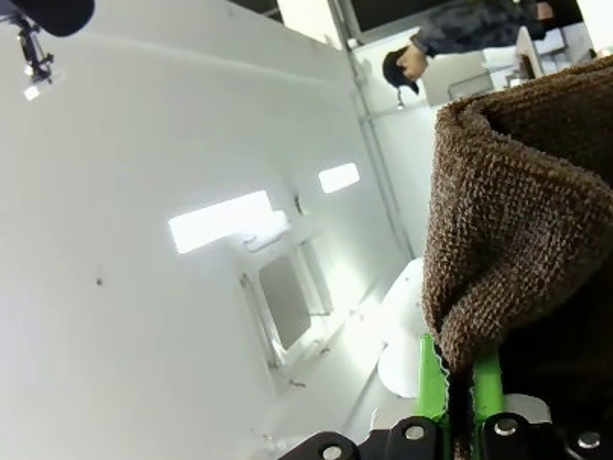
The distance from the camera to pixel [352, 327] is 420 cm.
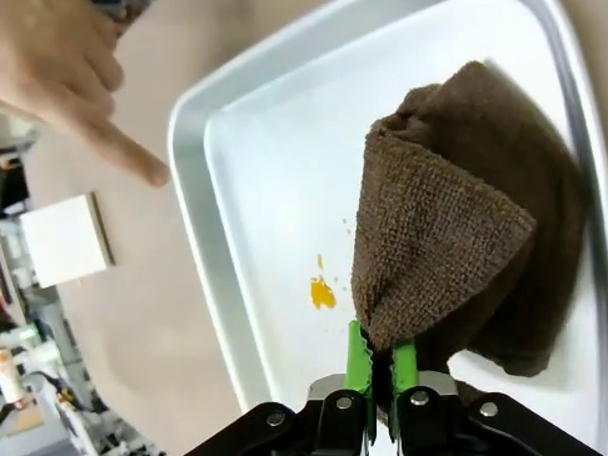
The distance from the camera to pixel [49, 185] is 75 cm.
